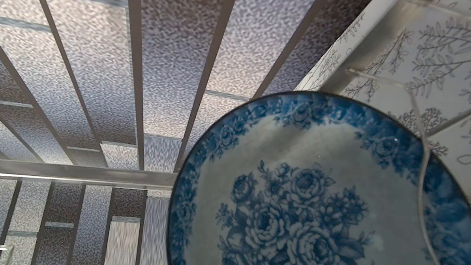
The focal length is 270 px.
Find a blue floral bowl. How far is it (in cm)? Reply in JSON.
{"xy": [326, 168], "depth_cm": 13.6}
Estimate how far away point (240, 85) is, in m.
0.379
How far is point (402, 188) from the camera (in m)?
0.118
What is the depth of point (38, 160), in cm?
69.7
